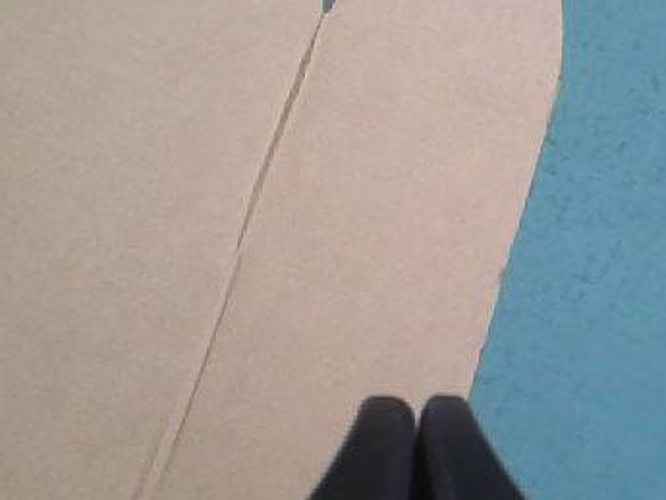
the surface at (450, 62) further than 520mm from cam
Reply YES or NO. NO
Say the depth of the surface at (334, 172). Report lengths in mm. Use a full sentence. From the viewpoint of this photo, the surface at (334, 172) is 376mm away.
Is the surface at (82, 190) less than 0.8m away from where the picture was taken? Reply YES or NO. YES
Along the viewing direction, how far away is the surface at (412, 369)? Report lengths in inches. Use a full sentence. The z-distance from the camera to the surface at (412, 369) is 14.2in.
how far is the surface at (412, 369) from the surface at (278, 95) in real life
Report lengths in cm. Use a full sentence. From the surface at (278, 95) to the surface at (412, 369) it is 12.1cm.
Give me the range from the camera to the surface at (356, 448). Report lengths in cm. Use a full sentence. The z-distance from the camera to the surface at (356, 448) is 10.3cm.
